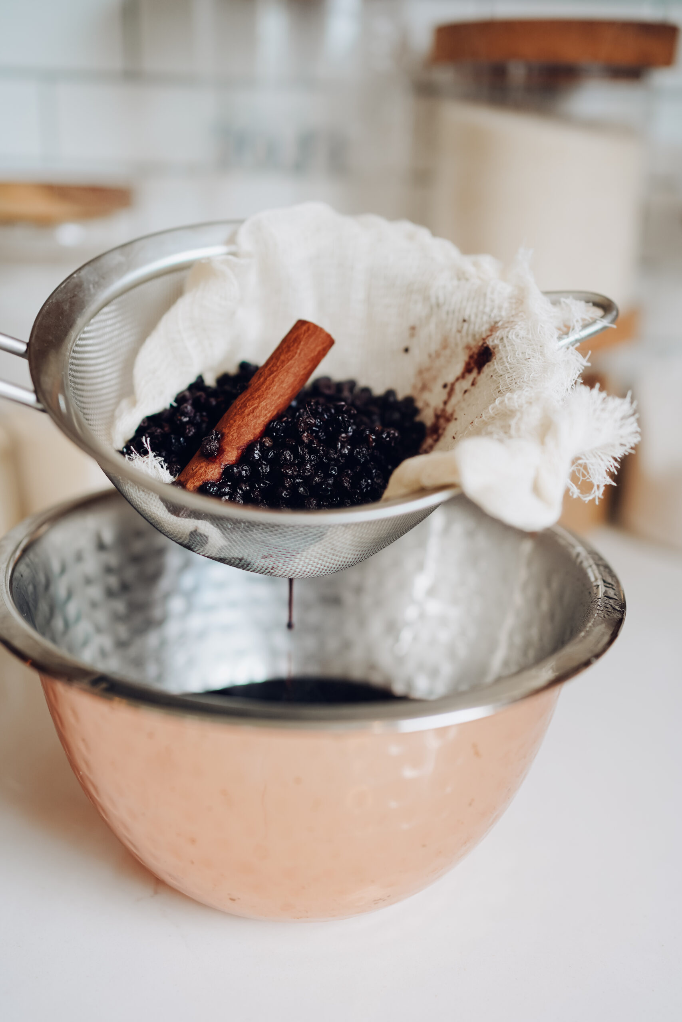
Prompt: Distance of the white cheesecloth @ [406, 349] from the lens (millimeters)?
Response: It's roughly 456 mm from the lens.

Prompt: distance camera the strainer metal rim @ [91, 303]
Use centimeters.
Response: Maybe 42 cm.

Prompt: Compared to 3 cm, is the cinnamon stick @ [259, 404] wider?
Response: no

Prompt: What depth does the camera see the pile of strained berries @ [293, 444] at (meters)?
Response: Approximately 0.39 m.

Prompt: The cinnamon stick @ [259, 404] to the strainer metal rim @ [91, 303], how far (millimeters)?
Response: ~74 mm

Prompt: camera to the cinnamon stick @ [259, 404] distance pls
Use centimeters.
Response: 40 cm from the camera.

